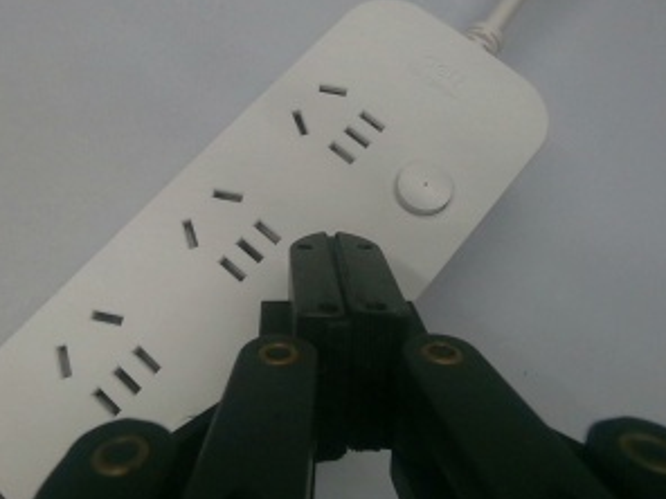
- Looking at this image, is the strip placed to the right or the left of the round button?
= left
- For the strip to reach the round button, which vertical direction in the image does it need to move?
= up
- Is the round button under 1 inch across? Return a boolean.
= True
